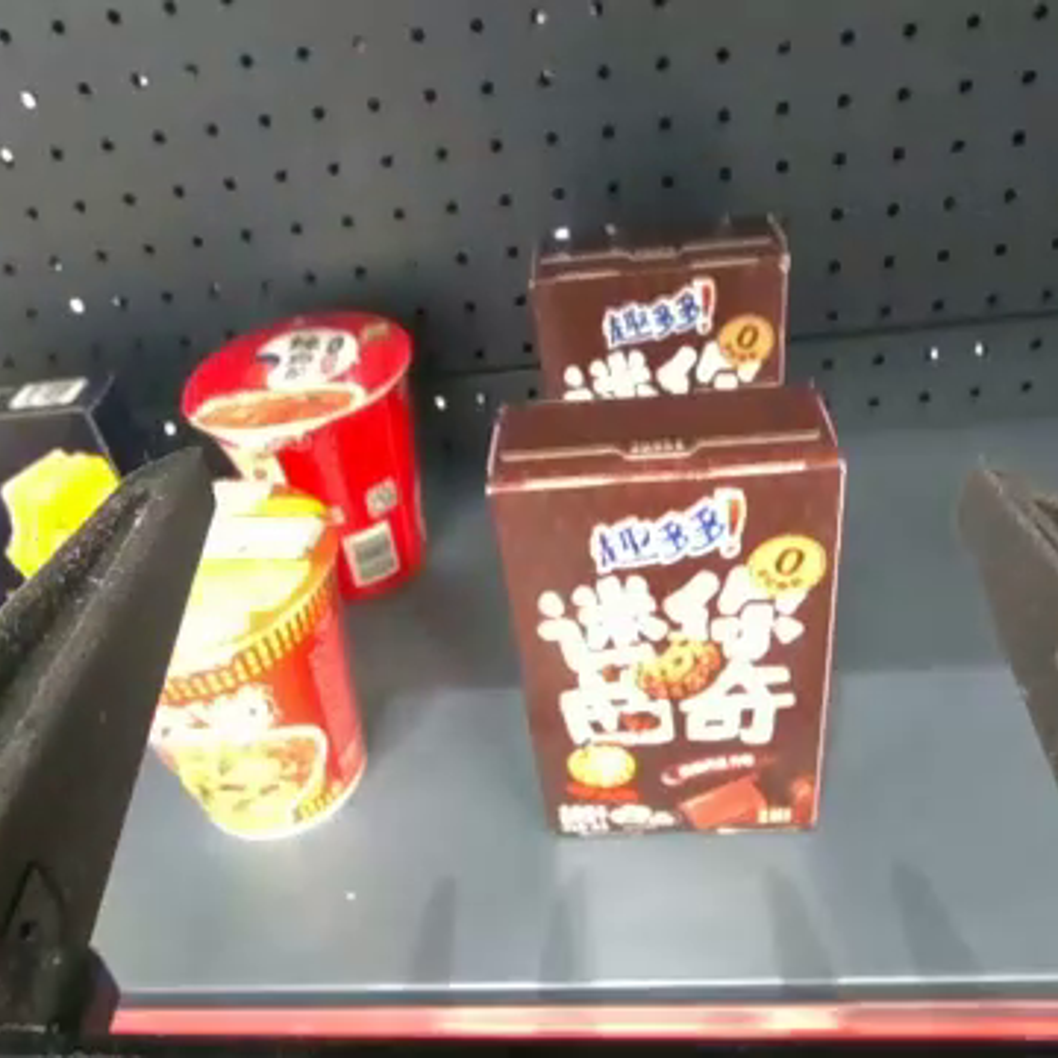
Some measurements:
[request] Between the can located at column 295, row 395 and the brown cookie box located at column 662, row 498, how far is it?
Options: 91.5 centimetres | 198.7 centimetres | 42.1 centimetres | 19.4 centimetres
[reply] 19.4 centimetres
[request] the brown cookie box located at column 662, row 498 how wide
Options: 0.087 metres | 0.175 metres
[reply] 0.087 metres
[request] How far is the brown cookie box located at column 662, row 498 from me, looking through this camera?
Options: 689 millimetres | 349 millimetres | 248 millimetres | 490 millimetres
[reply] 248 millimetres
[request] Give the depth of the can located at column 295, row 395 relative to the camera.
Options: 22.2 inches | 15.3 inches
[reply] 15.3 inches
